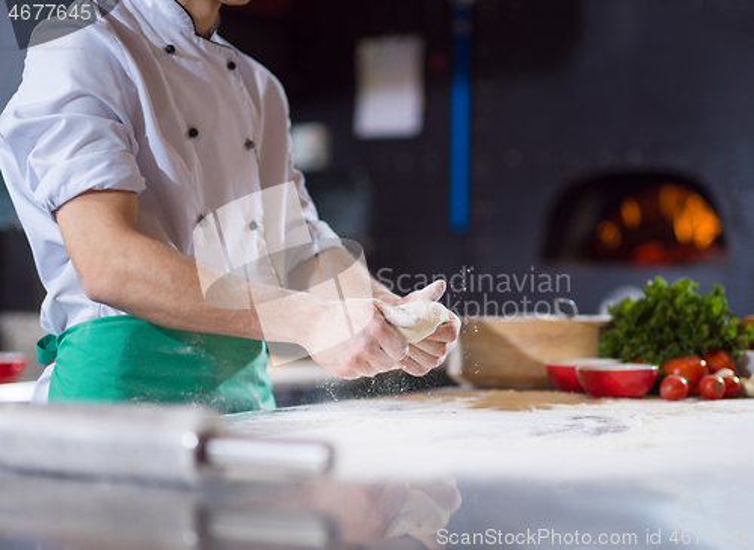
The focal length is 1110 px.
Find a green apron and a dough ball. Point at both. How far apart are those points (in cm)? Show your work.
Green apron: at (157, 366), depth: about 173.0 cm
Dough ball: at (416, 318), depth: about 158.7 cm
Gap in the image plane: about 40.5 cm
Depth gap = 173.0 - 158.7 = 14.3 cm
Total distance = sqrt(gap in the image plane^2 + depth gap^2) = sqrt(40.5^2 + 14.3^2) = 43.0 cm
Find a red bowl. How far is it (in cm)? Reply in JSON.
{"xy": [617, 378], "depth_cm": 194.8}
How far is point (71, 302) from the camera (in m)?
1.730
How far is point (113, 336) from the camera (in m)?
1.697
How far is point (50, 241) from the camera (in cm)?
171.1
